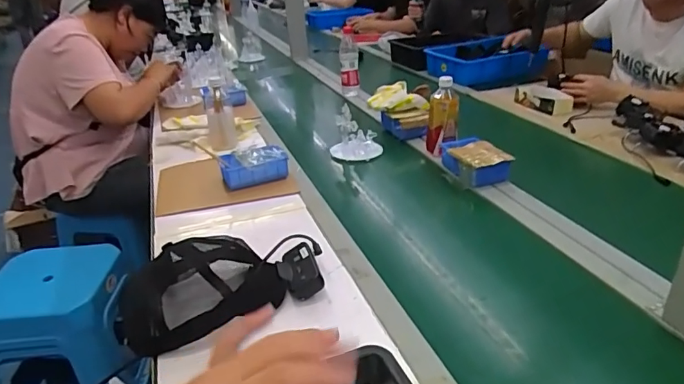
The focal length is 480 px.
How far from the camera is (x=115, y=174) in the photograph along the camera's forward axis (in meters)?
1.539

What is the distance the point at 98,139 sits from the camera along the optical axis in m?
1.501

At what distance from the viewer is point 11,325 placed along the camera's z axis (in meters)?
1.077

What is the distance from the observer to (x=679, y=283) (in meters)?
0.622

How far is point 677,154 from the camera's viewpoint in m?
1.070

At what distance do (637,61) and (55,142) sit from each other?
1.809 meters

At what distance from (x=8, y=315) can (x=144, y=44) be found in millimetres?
905

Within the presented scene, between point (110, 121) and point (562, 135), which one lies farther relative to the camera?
point (110, 121)

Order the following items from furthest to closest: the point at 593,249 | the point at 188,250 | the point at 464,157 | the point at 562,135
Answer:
the point at 562,135 > the point at 464,157 > the point at 593,249 > the point at 188,250

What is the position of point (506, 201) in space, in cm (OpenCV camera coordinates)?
(32.4, 1.9, 95.7)

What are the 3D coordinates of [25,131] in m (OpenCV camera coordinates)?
(-0.957, -0.183, 1.457)

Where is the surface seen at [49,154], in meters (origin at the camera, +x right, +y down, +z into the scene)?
(-0.897, -0.114, 1.476)

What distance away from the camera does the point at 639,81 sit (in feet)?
4.853

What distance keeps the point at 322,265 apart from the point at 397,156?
0.630m

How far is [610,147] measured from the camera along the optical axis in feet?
3.937

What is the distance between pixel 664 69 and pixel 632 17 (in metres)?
0.197

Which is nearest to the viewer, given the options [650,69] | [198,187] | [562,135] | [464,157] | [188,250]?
[188,250]

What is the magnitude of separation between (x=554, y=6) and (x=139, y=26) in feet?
5.047

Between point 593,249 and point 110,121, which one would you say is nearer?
point 593,249

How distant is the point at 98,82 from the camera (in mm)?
1393

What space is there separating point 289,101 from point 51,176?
914 millimetres

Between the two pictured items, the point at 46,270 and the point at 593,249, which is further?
the point at 46,270

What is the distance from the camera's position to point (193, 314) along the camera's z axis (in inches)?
24.74
